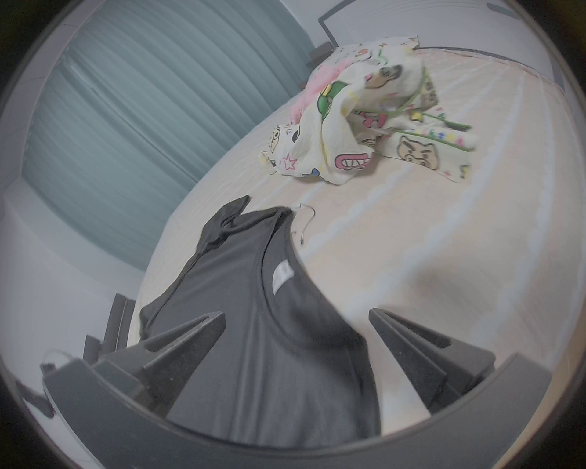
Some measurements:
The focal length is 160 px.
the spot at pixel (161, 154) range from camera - 42.5 inches.
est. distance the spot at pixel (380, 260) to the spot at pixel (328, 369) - 3.7 inches.
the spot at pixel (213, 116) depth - 42.2 inches.
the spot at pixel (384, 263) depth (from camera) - 4.6 inches.
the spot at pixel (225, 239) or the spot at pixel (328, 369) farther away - The spot at pixel (225, 239).
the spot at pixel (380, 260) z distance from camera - 4.8 inches.
